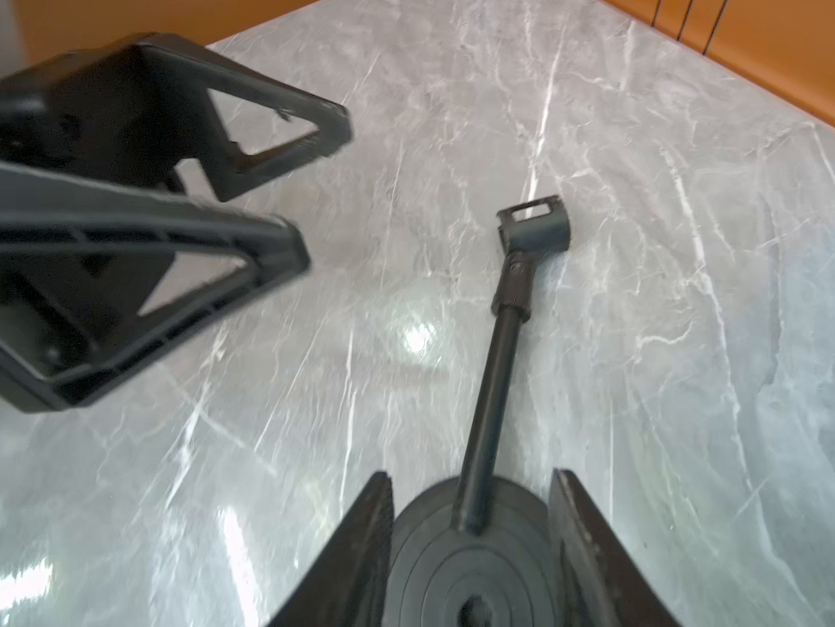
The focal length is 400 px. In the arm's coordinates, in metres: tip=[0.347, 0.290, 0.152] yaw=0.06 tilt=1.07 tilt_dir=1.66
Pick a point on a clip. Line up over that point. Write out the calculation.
Clip: at (536, 223)
Going straight down, the gripper lands at: (490, 528)
Error right in the image ≈ 0.035 m
Error up in the image ≈ 0.165 m
Image right, in the arm's axes = (cos(yaw), sin(yaw)) = (cos(0.06), sin(0.06)) = (0.998, 0.060)
Image up, in the arm's axes = (-sin(yaw), cos(yaw)) = (-0.060, 0.998)
Move = error right × image right + error up × image up = 0.035 × (0.998, 0.060) + 0.165 × (-0.060, 0.998) = (0.025, 0.167) m
Target = tip + move = (0.347, 0.290) + (0.025, 0.167) = (0.372, 0.457) m
Distance to move = √(0.025² + 0.167²) = 0.169 m
Lined up to begin with (within 0.02 m)? 0.169 ≥ 0.02, so no
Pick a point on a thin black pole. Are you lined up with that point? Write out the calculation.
Thin black pole: at (493, 386)
Going straight down, the gripper lands at: (490, 528)
Error right in the image ≈ 0.003 m
Error up in the image ≈ 0.062 m
Image right, in the arm's axes = (cos(yaw), sin(yaw)) = (cos(0.06), sin(0.06)) = (0.998, 0.060)
Image up, in the arm's axes = (-sin(yaw), cos(yaw)) = (-0.060, 0.998)
Move = error right × image right + error up × image up = 0.003 × (0.998, 0.060) + 0.062 × (-0.060, 0.998) = (-0.001, 0.062) m
Target = tip + move = (0.347, 0.290) + (-0.001, 0.062) = (0.346, 0.352) m
Distance to move = √((-0.001)² + 0.062²) = 0.062 m
Lined up (within 0.02 m)? 0.062 ≥ 0.02, so no
